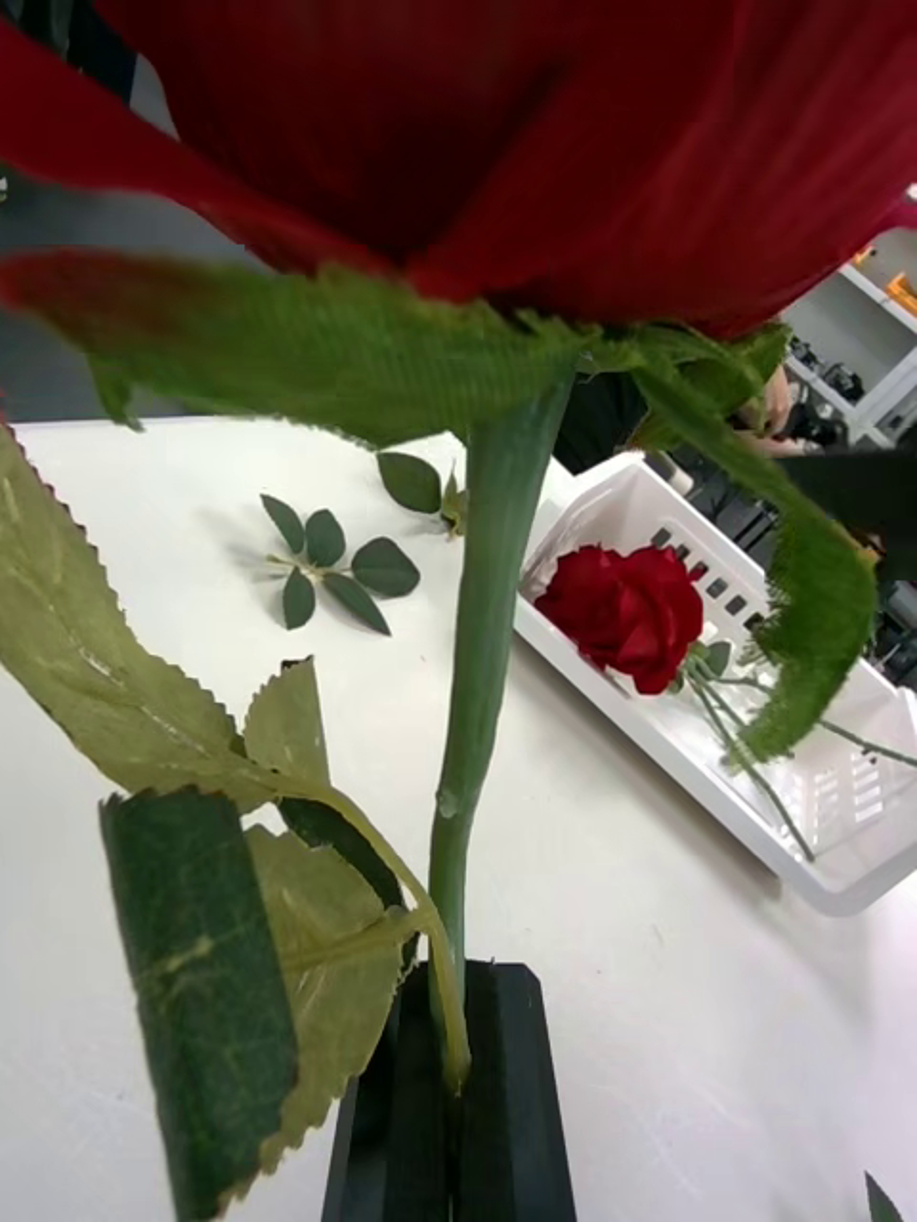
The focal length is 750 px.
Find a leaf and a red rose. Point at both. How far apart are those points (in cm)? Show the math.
Leaf: at (383, 566), depth ≈ 54.7 cm
Red rose: at (644, 617), depth ≈ 53.7 cm
Difference in the image plane ≈ 19.2 cm
Depth difference = 54.7 − 53.7 = 1.0 cm
Distance = √(difference in the image plane² + depth difference²) = √(19.2² + 1.0²) = 19.2 cm
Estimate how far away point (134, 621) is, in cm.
39.0
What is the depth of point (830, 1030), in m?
0.48
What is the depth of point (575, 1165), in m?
0.32
